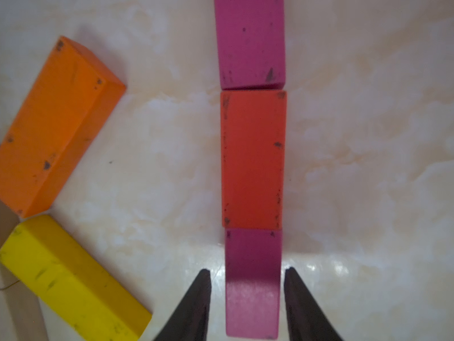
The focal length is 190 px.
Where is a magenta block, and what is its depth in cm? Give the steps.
Pixel: (249, 20)
Edge pixels: (217, 44), (284, 43)
Apparent size = √((284 − 217)² + (44 − 43)²) = 67 px
Real size ≈ 2.9 cm
Distance from the camera = focal length × real size ÷ apparent size = 190 × 2.9 ÷ 67 = 8.2 cm
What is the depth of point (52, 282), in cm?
11.0
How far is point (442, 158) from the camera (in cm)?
9.5
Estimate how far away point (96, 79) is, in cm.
8.9
